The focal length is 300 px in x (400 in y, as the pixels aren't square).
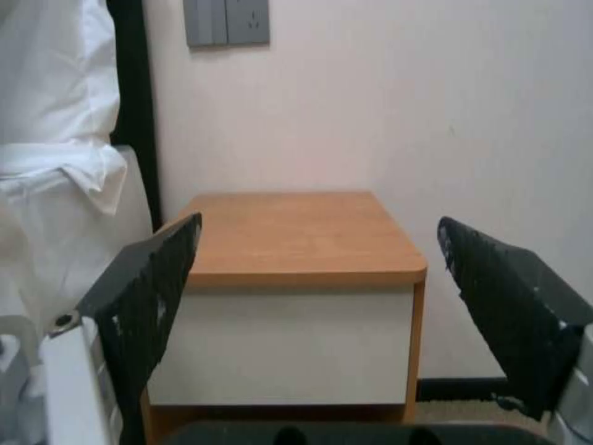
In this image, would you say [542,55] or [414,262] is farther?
[542,55]

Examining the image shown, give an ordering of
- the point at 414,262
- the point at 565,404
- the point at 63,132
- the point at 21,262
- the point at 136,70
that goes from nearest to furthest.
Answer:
1. the point at 565,404
2. the point at 21,262
3. the point at 414,262
4. the point at 63,132
5. the point at 136,70

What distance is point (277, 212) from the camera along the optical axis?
1.793 ft

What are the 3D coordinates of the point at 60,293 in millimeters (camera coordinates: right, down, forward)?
(-280, 64, 349)

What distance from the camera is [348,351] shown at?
39.3 cm

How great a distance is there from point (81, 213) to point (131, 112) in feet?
0.80

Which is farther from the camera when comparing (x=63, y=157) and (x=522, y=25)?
(x=522, y=25)

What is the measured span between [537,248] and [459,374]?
29.9 cm

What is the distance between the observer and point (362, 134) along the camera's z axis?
25.47 inches

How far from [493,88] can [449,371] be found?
1.719 feet

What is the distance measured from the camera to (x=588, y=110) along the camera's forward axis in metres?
0.62

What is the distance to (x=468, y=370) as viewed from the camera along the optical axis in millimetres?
769

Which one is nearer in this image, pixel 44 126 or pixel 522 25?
pixel 44 126

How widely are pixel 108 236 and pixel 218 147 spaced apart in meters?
0.27

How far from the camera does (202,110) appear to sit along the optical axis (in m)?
0.64

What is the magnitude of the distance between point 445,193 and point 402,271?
39.5cm

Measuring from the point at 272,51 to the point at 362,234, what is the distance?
0.36m

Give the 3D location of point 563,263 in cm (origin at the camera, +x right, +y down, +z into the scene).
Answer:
(63.1, 7.6, 69.8)

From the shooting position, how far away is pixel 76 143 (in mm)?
445

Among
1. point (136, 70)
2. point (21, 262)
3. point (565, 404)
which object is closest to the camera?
point (565, 404)

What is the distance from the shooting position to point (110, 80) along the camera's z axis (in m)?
0.50

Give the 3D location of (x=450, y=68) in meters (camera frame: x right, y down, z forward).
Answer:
(0.319, -0.237, 0.615)

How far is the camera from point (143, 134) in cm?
61.6
